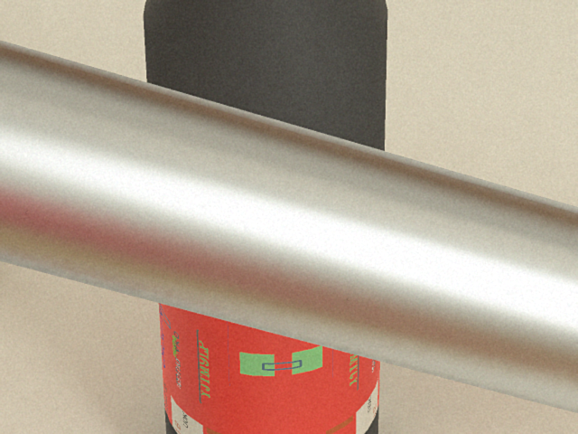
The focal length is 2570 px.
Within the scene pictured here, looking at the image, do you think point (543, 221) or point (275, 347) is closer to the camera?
point (543, 221)

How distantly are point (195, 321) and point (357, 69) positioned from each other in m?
0.132

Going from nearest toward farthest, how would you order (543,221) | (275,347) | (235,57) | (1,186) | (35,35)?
(1,186) < (543,221) < (235,57) < (275,347) < (35,35)

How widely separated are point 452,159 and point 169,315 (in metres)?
0.270

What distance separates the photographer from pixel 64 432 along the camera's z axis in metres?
1.089

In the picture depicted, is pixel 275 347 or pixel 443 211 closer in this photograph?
pixel 443 211

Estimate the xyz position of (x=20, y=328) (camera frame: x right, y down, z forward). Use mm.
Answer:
(-119, 49, 1137)

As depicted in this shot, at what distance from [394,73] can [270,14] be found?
1.292 ft

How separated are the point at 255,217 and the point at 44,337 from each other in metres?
0.566

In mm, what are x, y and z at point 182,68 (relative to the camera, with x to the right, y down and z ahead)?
(-37, -52, 898)

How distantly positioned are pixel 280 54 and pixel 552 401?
11.53 inches

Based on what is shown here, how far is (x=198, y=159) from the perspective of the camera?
0.576m

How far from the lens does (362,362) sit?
100.3 cm

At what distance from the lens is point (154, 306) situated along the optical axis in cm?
114.7

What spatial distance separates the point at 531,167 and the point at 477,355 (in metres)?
0.622

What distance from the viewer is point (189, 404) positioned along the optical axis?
1.011 m

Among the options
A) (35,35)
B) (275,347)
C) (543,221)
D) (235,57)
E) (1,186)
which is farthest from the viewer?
(35,35)

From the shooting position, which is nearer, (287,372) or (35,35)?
(287,372)

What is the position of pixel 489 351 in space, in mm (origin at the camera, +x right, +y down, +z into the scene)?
(47, 31, 601)

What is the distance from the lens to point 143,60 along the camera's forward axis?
1283 millimetres

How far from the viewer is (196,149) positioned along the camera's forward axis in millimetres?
577

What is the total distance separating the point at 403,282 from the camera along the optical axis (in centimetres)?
58.9

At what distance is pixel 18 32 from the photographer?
1301mm
